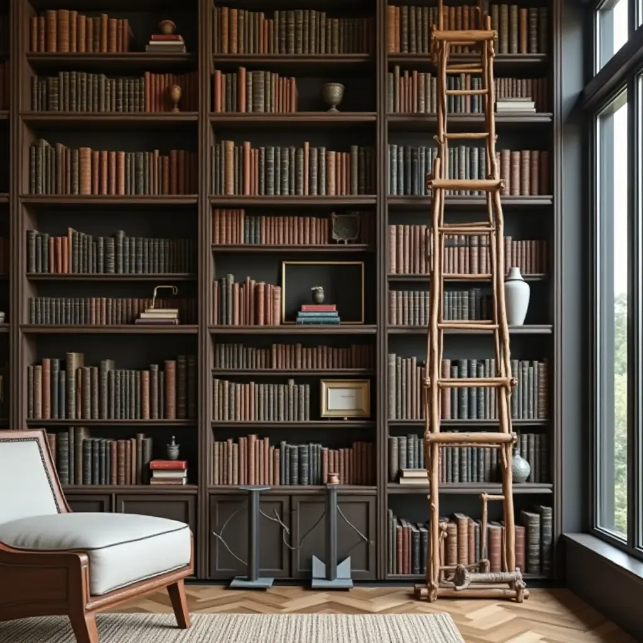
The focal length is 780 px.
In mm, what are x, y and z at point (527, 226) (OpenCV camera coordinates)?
(1202, -555, 4570)

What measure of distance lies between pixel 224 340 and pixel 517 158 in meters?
1.94

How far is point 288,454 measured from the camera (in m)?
4.29

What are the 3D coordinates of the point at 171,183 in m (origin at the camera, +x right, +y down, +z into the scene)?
(-0.84, -0.77, 4.37)

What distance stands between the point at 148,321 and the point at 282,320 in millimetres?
748

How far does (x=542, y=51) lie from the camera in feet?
14.2

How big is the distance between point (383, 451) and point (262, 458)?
2.19 feet

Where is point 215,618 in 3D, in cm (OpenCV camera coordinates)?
(-48, 135, 356)

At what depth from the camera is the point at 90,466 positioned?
426cm

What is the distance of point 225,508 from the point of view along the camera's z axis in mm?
4227

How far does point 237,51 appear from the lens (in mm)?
4324

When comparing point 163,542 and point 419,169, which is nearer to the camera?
point 163,542

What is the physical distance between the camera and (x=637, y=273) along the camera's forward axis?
3.58m

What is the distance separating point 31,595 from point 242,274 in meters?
2.17

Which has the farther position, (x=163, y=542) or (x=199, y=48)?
(x=199, y=48)

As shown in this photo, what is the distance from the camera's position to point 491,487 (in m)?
4.19

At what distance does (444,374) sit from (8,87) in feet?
9.42

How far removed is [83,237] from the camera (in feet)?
14.2

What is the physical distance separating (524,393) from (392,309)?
85 cm

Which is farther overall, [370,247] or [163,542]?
[370,247]

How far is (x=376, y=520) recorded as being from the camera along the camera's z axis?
165 inches
